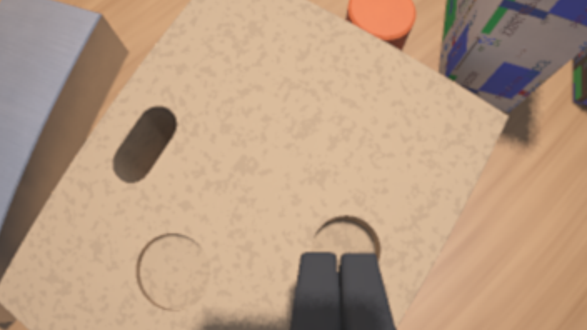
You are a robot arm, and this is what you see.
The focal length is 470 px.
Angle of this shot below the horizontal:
77 degrees
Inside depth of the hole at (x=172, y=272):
0.5 centimetres
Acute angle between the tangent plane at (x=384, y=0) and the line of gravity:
90 degrees
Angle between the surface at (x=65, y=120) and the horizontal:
90 degrees
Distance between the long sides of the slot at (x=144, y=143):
1.6 centimetres
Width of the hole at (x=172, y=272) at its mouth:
2.7 centimetres
